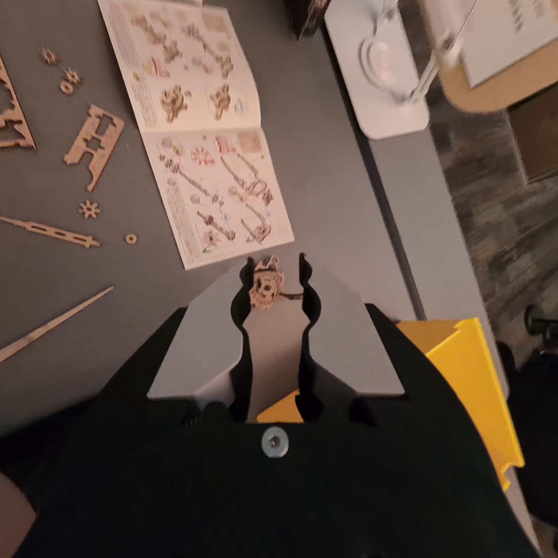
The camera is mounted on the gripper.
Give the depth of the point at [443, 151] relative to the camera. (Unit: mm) 1557 mm.
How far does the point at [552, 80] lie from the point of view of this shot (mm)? 210 mm.
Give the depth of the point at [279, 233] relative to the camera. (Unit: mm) 304 mm.
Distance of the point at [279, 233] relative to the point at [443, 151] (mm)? 1842 mm.
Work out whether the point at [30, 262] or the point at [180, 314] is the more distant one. The point at [30, 262].
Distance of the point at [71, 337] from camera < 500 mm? Yes.
